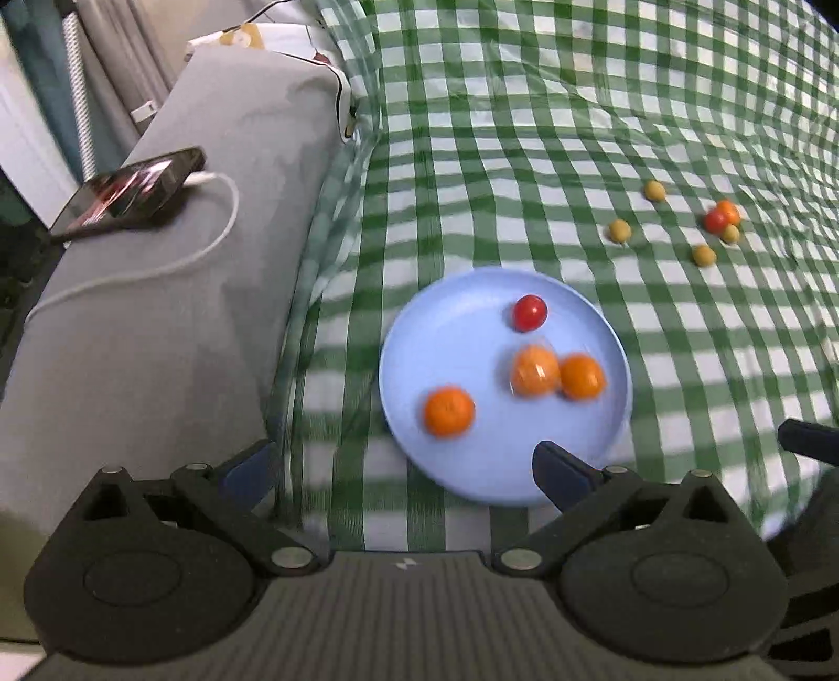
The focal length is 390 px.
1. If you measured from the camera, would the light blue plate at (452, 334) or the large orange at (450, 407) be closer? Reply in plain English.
Of the light blue plate at (452, 334) and the large orange at (450, 407), nearest the camera position is the large orange.
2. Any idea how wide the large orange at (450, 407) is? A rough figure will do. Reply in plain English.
To fit around the large orange at (450, 407), the fingers should spread 0.04 m.
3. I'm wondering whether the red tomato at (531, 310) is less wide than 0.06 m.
yep
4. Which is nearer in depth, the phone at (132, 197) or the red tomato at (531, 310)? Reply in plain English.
Measured from the camera, the closer of the phone at (132, 197) and the red tomato at (531, 310) is the phone.
